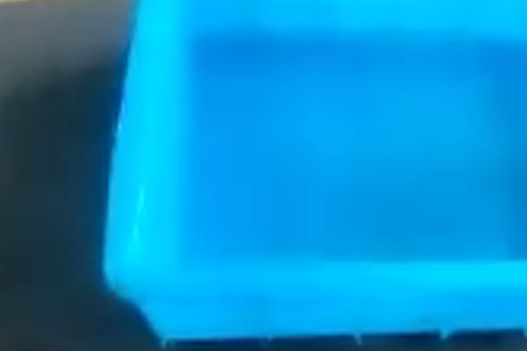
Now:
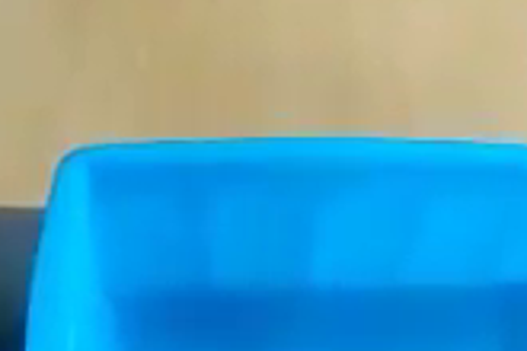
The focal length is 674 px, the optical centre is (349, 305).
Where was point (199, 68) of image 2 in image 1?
out of view
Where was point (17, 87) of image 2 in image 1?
out of view
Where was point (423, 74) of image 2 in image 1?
out of view
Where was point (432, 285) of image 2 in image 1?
[431, 39]
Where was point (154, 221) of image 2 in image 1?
out of view
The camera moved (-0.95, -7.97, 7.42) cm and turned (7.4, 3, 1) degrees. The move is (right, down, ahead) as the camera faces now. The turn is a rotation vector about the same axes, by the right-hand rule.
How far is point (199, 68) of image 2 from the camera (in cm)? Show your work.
In image 1: out of view, so can't triangulate
Depth: about 124.2 cm
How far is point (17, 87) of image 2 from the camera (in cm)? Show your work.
In image 1: out of view, so can't triangulate
Depth: about 116.9 cm
